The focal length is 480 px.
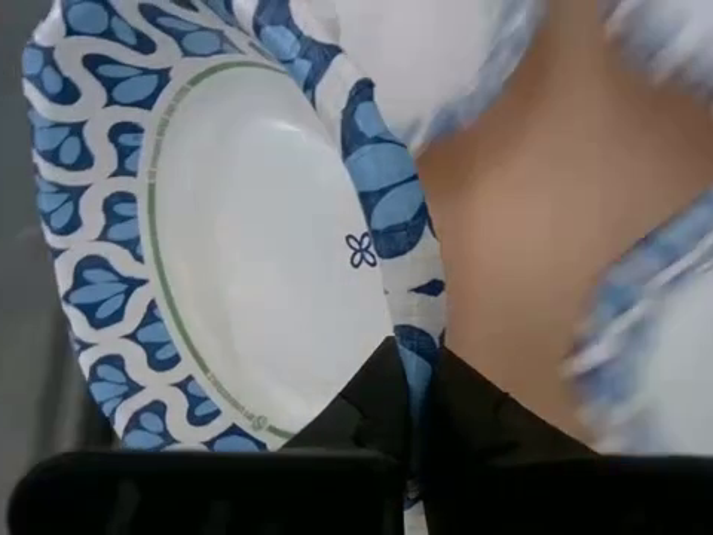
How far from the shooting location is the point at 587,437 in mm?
210

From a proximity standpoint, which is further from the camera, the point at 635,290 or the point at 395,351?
the point at 635,290

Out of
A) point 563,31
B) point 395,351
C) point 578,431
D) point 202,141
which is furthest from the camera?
point 563,31

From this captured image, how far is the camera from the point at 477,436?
0.206 feet

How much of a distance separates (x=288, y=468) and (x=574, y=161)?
9.70 inches

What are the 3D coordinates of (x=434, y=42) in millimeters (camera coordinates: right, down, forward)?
(47, -137, 293)

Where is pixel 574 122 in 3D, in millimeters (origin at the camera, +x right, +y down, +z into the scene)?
(111, -74, 243)

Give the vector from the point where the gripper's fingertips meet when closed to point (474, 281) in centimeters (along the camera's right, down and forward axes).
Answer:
(5.1, -1.3, 14.7)

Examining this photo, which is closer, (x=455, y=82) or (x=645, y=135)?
(x=645, y=135)

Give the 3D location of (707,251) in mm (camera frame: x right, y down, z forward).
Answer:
(149, -7, 200)

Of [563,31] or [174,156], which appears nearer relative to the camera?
[174,156]

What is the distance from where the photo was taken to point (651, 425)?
20.0cm

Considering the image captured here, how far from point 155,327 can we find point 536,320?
17.6 cm

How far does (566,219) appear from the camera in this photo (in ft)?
0.793

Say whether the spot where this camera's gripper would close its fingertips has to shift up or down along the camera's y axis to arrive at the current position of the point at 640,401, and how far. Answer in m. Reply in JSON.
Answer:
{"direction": "down", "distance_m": 0.038}

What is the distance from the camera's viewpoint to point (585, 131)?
0.238 meters

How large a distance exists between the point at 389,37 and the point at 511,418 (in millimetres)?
292

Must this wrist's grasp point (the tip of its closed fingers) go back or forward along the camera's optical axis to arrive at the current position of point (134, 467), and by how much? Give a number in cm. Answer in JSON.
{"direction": "back", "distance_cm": 7.4}

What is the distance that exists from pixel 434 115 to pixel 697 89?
115mm

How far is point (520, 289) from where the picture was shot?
0.809ft

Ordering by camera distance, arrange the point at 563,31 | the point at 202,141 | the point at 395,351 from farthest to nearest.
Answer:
the point at 563,31, the point at 202,141, the point at 395,351

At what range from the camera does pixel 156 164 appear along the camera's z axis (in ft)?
0.545

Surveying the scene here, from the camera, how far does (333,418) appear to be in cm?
6.6

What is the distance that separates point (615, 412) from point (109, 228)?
21.6cm

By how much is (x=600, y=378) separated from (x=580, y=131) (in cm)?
12.1

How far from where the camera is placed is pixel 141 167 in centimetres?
16.6

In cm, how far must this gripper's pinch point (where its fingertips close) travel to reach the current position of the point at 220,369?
8.1
